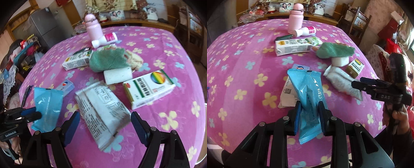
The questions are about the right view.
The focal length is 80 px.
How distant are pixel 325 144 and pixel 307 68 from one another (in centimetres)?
20.1

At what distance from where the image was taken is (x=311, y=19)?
1000 mm

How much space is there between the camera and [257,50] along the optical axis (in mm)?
238

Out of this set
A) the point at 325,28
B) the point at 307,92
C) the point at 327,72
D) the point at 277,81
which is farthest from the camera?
the point at 325,28

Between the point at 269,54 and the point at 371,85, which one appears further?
the point at 269,54

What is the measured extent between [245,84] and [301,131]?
18.6cm

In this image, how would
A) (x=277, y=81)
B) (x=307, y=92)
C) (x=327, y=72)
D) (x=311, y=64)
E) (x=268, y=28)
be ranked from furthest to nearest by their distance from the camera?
(x=268, y=28)
(x=311, y=64)
(x=327, y=72)
(x=277, y=81)
(x=307, y=92)

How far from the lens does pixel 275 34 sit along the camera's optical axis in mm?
318

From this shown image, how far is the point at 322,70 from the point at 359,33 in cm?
162.4

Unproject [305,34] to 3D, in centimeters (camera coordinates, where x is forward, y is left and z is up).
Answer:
(32.5, 1.9, 23.7)

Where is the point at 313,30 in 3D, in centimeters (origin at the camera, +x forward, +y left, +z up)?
(32.7, -2.0, 26.5)

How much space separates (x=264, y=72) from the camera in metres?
0.197

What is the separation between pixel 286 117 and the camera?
0.077 meters

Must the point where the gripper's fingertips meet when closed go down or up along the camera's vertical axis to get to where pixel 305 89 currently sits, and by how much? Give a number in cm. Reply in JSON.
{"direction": "up", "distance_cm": 2.8}

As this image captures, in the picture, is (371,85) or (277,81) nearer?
(371,85)

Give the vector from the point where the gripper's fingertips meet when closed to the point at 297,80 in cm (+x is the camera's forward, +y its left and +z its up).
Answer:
(-0.7, 1.8, 4.1)

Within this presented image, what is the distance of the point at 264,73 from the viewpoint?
0.196 m

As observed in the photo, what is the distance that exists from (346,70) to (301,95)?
0.699 feet

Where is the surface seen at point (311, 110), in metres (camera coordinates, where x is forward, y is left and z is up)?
(0.120, -0.003, -0.041)

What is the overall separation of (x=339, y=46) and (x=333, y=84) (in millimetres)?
125

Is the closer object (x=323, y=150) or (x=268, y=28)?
(x=323, y=150)

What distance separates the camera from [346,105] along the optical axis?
0.197 m

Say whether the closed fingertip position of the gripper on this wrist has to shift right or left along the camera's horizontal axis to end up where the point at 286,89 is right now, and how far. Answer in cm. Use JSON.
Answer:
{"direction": "left", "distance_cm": 4.7}

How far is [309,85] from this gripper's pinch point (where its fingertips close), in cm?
3.3

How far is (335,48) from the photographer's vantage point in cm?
22.1

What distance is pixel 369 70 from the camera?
32.1 cm

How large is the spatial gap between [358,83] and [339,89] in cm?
5.9
